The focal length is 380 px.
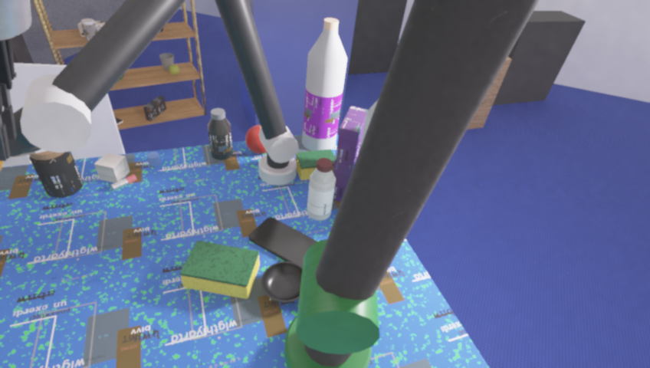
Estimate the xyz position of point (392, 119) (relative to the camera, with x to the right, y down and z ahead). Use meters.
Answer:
(0.051, -0.048, 0.289)

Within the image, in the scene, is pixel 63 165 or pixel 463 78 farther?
pixel 63 165

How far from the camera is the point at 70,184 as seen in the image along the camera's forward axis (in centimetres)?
75.4

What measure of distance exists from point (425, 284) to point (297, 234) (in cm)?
25.7

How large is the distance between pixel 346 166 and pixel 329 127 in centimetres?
19.0

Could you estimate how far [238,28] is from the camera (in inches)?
24.44

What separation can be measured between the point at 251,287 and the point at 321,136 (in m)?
0.434

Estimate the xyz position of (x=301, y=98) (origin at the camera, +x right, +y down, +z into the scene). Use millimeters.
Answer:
(-146, -533, 2379)

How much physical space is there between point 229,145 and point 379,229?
2.060 ft

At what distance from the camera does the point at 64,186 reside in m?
0.747

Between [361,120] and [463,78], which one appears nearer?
[463,78]

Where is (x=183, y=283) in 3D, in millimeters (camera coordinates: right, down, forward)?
(-233, 163, 629)

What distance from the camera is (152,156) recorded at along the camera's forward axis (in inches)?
33.77

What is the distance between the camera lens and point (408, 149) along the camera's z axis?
0.955 ft

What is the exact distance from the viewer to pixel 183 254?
27.17 inches

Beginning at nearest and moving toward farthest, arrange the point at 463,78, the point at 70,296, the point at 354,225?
the point at 463,78 < the point at 354,225 < the point at 70,296

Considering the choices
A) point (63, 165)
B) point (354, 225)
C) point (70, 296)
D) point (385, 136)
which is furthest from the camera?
point (63, 165)

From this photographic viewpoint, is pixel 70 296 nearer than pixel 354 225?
No

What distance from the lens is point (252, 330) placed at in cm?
59.2

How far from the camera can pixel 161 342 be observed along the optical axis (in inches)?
22.25

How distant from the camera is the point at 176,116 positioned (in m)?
2.670

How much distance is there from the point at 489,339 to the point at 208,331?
1.416 metres

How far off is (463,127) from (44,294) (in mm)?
669
